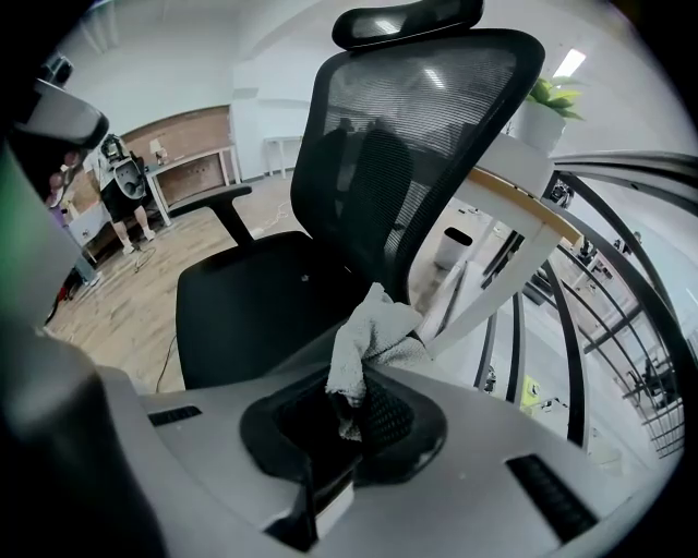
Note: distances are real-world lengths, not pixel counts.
Prompt: Distance, the spot at 209,232 to the spot at 261,336?
Response: Roughly 1.69 m.

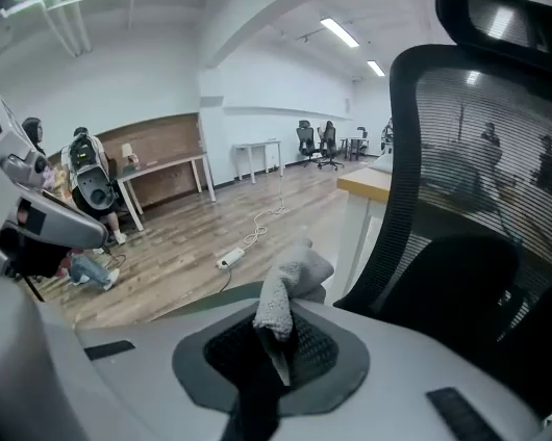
Prompt: Distance, the spot at 415,257 to the spot at 218,242?
Response: Roughly 1.45 m.

